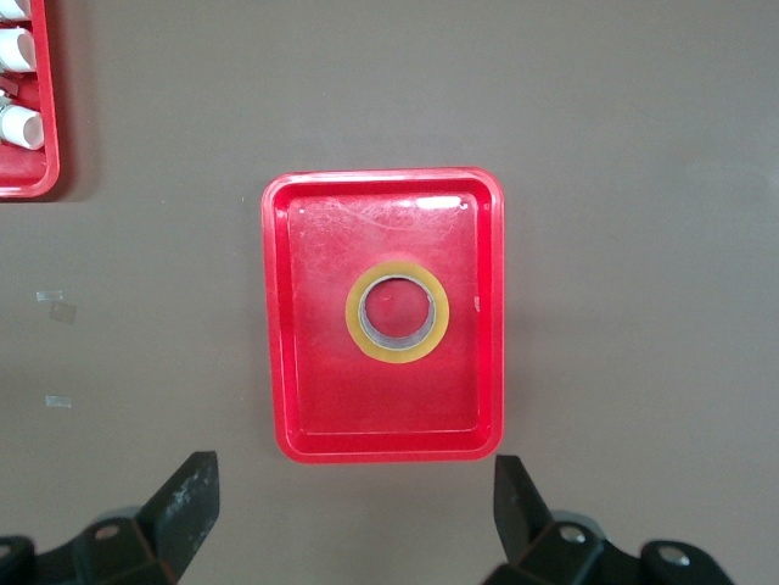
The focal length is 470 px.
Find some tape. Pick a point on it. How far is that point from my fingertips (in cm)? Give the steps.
Where the fingertips would meet: pixel (361, 466), depth ≈ 16.4 cm
Tape: pixel (385, 347), depth ≈ 51.1 cm
Forward = object depth - fingertip depth = 51.1 - 16.4 = 34.7 cm
Right of the fingertips ≈ 0.3 cm
Down from the fingertips ≈ -0.2 cm
Total distance = √(forward² + right² + down²) = √(34.7² + 0.3² + (-0.2)²) = 34.7 cm
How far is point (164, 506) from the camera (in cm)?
11.7
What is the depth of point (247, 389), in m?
0.57
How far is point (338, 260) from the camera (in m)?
0.55
